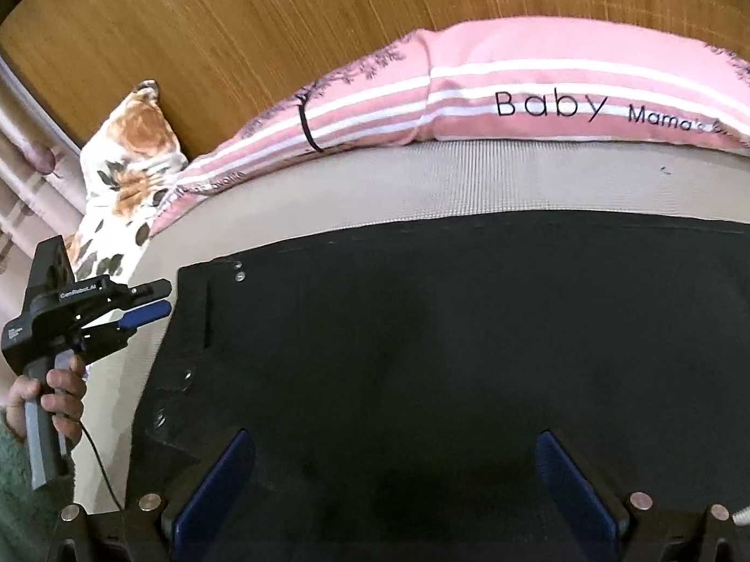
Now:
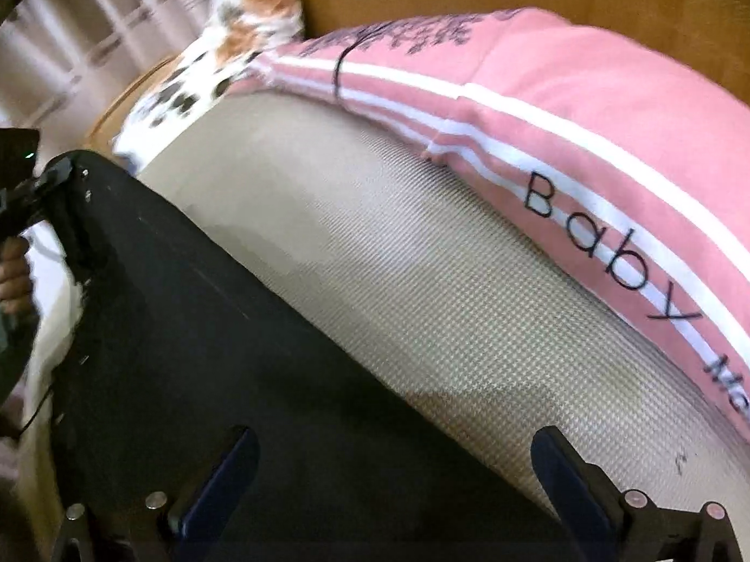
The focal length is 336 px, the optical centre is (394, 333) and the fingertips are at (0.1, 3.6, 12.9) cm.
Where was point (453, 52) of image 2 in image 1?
[402, 64]
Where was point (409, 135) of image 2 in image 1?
[393, 130]
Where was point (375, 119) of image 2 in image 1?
[354, 139]
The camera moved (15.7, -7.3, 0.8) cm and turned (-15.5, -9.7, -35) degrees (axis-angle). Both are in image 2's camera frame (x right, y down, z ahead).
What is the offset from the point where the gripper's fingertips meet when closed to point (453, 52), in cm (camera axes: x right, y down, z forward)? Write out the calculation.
Match in image 1: (402, 64)
Lens distortion: too large to triangulate
Depth by eye ≈ 13.6 cm
Right of the camera ≈ 3.3 cm
Down from the camera ≈ -15.8 cm
From the fingertips = (right, down, depth) − fingertips = (3.3, -15.8, 13.6) − (0.1, 3.6, 12.9) = (3.2, -19.4, 0.7) cm
Is that point where the fingertips would close? no
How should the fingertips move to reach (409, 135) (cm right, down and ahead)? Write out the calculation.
Match in image 1: (393, 130)
Lens distortion: too large to triangulate
Depth by eye ≈ 19.7 cm
Right of the camera ≈ 1.0 cm
Down from the camera ≈ -13.3 cm
From the fingertips = (right, down, depth) − fingertips = (1.0, -13.3, 19.7) − (0.1, 3.6, 12.9) = (0.9, -16.9, 6.8) cm
Is that point where the fingertips would close? no
